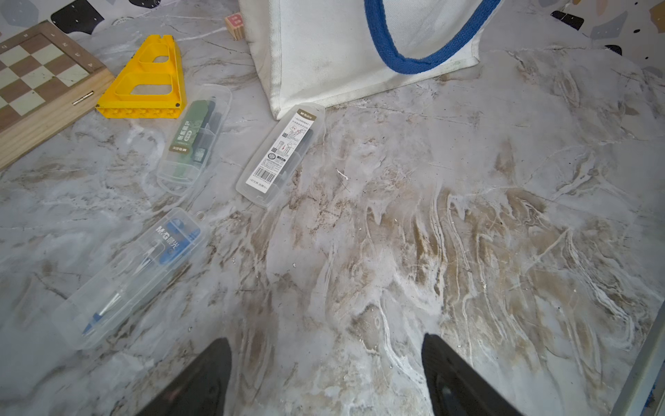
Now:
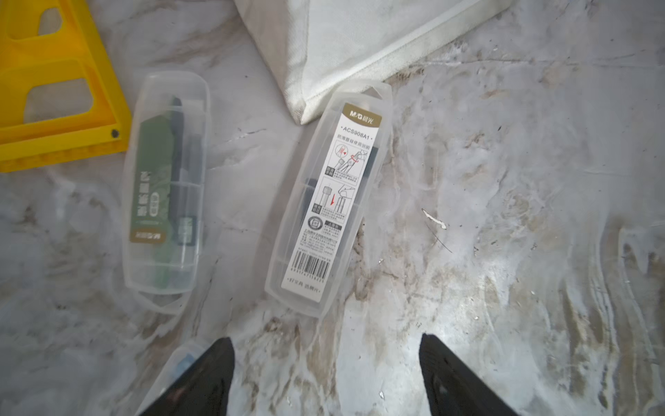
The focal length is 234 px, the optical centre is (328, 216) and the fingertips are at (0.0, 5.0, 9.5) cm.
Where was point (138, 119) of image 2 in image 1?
[192, 100]
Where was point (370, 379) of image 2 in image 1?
[289, 255]
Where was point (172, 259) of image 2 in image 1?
[189, 164]
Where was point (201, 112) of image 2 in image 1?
[225, 105]
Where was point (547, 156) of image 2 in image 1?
[408, 154]
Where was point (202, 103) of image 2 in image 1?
[226, 101]
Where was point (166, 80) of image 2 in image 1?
[211, 88]
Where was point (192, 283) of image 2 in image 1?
[195, 181]
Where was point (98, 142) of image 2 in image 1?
[167, 107]
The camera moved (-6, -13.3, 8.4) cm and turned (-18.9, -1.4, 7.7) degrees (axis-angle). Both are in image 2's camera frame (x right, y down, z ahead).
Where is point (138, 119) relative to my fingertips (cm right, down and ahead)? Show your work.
Match in image 1: (192, 100)
Lens distortion: small, but non-square pixels can throw off triangulation
Depth ≈ 14.3 cm
Right of the camera ≈ -11.6 cm
Down from the camera ≈ -5.6 cm
From the fingertips = (right, down, depth) − fingertips = (-11.6, -5.6, 14.3) − (0.0, 5.0, 9.5) = (-11.6, -10.6, 4.8) cm
Would closing now pinch that exact spot? no
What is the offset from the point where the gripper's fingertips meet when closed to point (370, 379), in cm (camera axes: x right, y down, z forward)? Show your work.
Match in image 1: (289, 255)
Lens distortion: small
Corrected for the turn = (289, 255) rotated by (18.9, 1.4, -7.7) degrees = (295, 182)
Disparity in y = 182 − 379 = -197 px
Pixels from centre = 182 − 216 = -34 px
Depth = (focal length × move down − pixels from centre × move ahead) ÷ disparity = (234 × (-13.3) − (-34) × 8.4) ÷ (-197) = (-3112.2 − (-285.6)) ÷ (-197) = -2826.6 ÷ (-197) = 14.3 cm
Right of the camera ≈ 2.6 cm
Down from the camera ≈ 9.3 cm
From the fingertips = (right, down, depth) − fingertips = (2.6, 9.3, 14.3) − (0.0, 5.0, 9.5) = (2.6, 4.3, 4.8) cm
Would closing now pinch that exact spot? no
